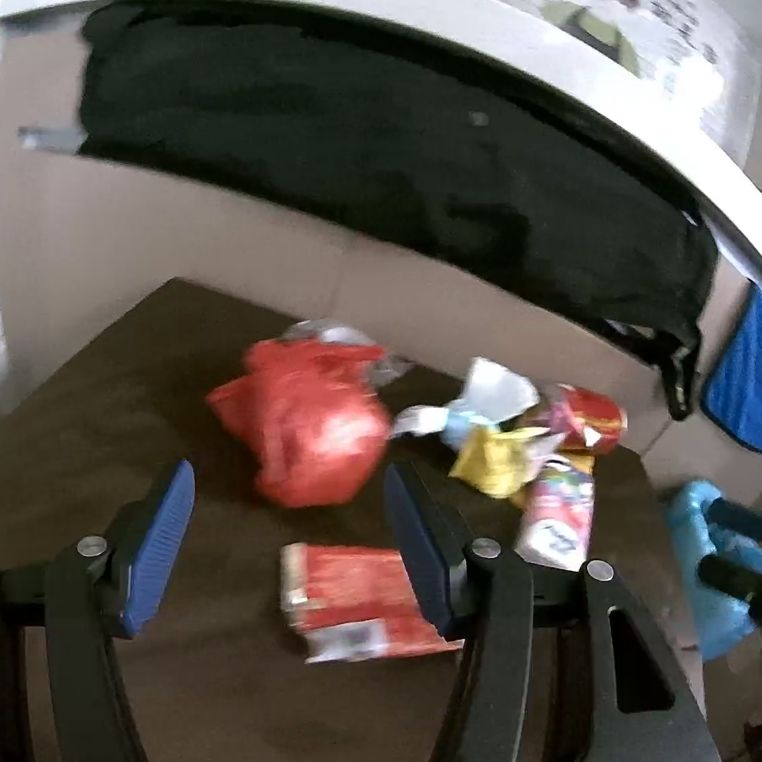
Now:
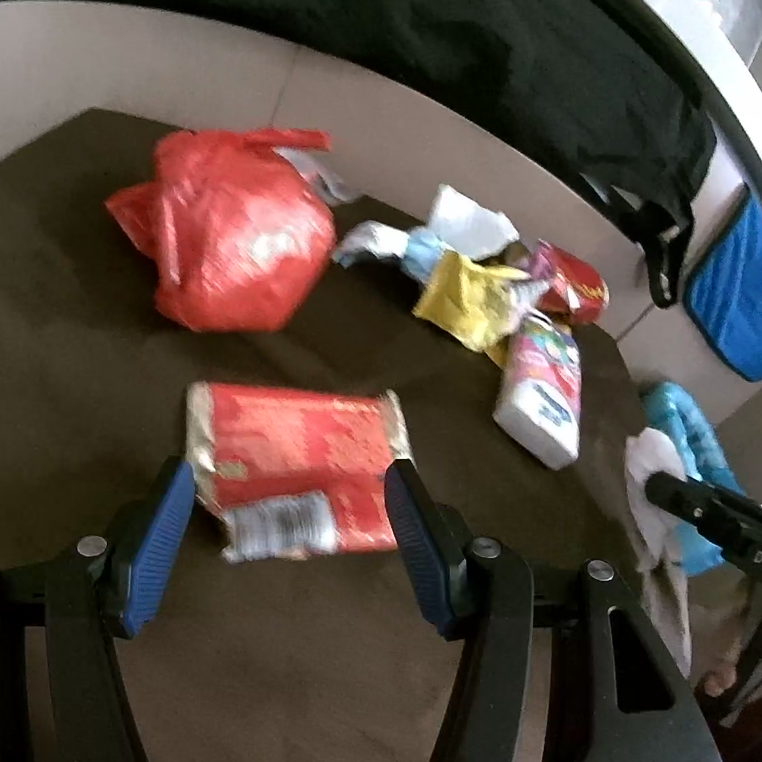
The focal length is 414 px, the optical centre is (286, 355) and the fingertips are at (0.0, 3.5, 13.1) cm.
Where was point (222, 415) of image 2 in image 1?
[308, 567]
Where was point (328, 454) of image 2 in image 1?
[386, 592]
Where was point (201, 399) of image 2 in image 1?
[292, 557]
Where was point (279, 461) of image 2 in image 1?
[350, 598]
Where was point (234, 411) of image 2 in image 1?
[317, 564]
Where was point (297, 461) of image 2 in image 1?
[363, 598]
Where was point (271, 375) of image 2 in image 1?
[344, 539]
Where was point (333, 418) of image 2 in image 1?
[390, 566]
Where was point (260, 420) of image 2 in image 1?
[336, 569]
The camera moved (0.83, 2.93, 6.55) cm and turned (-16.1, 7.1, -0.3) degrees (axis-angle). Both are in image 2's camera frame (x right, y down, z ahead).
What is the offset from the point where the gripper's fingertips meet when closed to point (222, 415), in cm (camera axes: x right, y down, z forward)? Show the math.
Match in image 1: (308, 567)
Lens distortion: too large to triangulate
Estimated depth ≈ 14.2 cm
Right of the camera = (x - centre x) * depth / focal length = (222 - 286) * 14.2 / 414 = -2.2 cm
Down from the camera = (y - centre y) * depth / focal length = (415 - 355) * 14.2 / 414 = 2.1 cm
Offset = (right, down, depth) - fingertips = (-2.2, 2.1, 14.2) - (0.0, 3.5, 13.1) = (-2.2, -1.4, 1.1) cm
Between the fingers? no
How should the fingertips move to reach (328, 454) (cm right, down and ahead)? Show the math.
Match in image 1: (386, 592)
Lens distortion: too large to triangulate
Estimated depth ≈ 14.6 cm
Right of the camera = (x - centre x) * depth / focal length = (328 - 286) * 14.6 / 414 = 1.5 cm
Down from the camera = (y - centre y) * depth / focal length = (454 - 355) * 14.6 / 414 = 3.5 cm
Offset = (right, down, depth) - fingertips = (1.5, 3.5, 14.6) - (0.0, 3.5, 13.1) = (1.5, 0.0, 1.5) cm
Between the fingers? maybe
